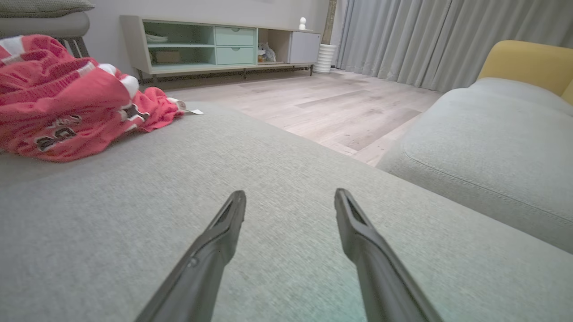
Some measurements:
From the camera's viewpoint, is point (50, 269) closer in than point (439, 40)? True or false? True.
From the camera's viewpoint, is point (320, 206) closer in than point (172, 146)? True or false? True.
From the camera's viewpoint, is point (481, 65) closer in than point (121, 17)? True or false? False.
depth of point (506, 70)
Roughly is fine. About 1.8m from the camera.
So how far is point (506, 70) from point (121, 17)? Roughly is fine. I get 3.2m.
